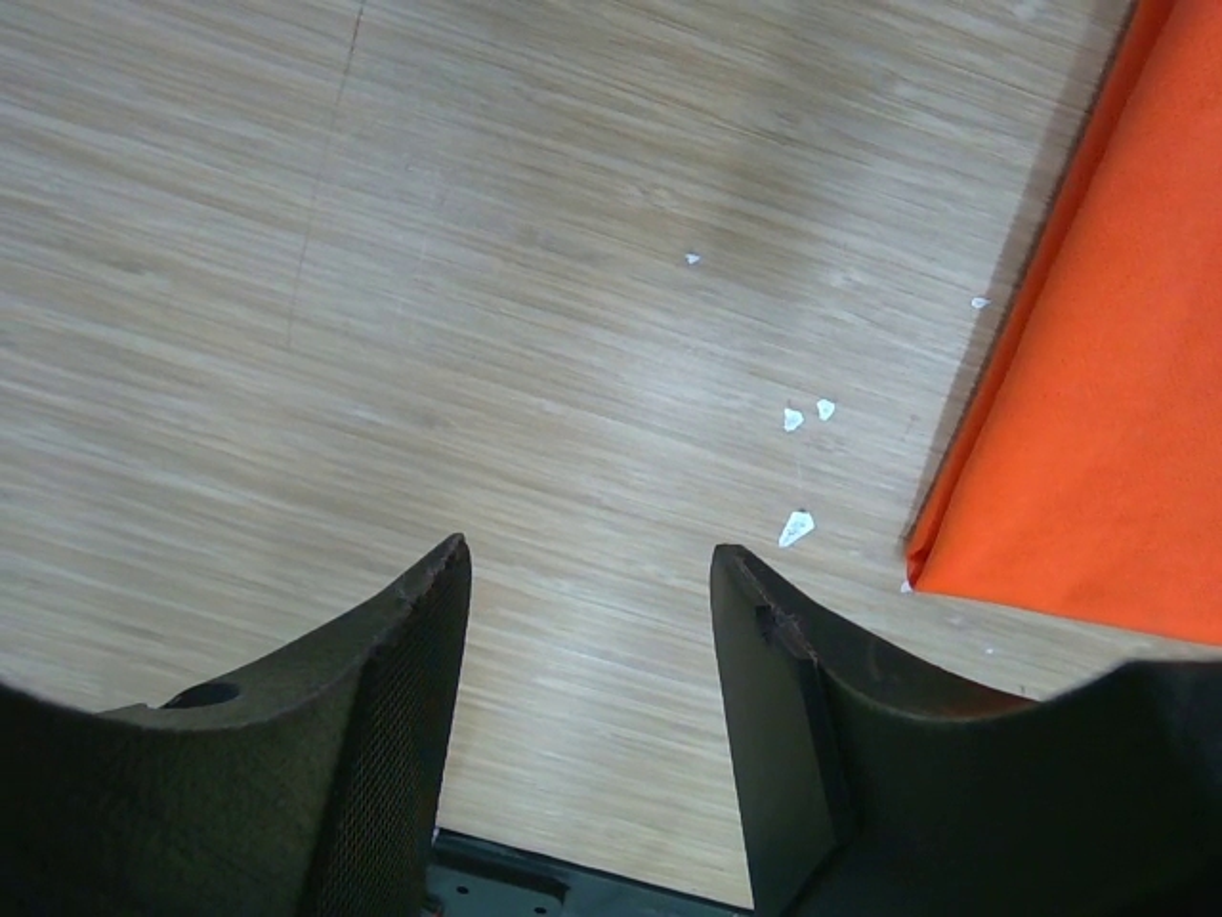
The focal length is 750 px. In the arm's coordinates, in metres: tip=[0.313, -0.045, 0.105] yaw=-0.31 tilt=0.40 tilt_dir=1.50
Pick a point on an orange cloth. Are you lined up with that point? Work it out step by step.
Orange cloth: pixel (1075, 505)
Spot straight below the gripper: (627, 378)
Error right in the picture ≈ 0.140 m
Error up in the picture ≈ -0.032 m
Picture right, in the arm's axes = (cos(yaw), sin(yaw)) = (cos(-0.31), sin(-0.31)) = (0.952, -0.305)
Picture up, in the arm's axes = (-sin(yaw), cos(yaw)) = (0.305, 0.952)
Move = error right · picture right + error up · picture up = 0.140 · (0.952, -0.305) + (-0.032) · (0.305, 0.952) = (0.124, -0.073) m
New position = tip + move = (0.313, -0.045) + (0.124, -0.073) = (0.437, -0.118) m
Distance to move = √(0.124² + (-0.073)²) = 0.144 m
Lined up (within 0.02 m)? 0.144 ≥ 0.02, so no
